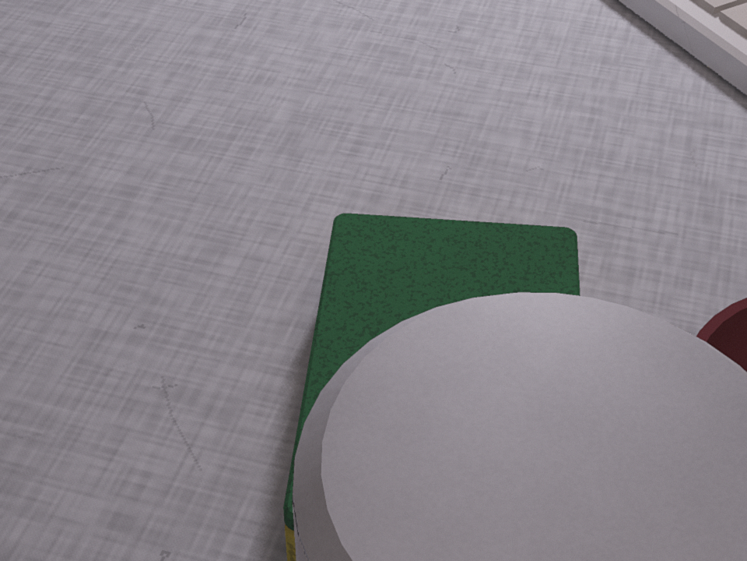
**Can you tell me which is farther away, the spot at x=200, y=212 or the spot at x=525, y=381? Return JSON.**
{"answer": "spot at x=200, y=212"}

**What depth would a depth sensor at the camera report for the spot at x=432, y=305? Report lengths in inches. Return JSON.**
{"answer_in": 12}

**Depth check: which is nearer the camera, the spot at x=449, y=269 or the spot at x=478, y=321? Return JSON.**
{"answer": "spot at x=478, y=321"}

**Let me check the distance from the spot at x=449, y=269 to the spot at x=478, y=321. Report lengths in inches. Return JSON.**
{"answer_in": 5}

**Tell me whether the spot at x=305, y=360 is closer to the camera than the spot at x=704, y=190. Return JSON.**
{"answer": true}

